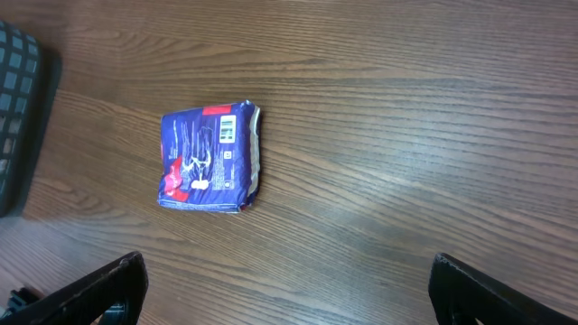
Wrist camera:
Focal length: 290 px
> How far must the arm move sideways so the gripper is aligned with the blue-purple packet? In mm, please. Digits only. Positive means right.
-91
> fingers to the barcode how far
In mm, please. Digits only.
266
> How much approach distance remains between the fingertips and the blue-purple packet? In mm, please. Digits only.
253
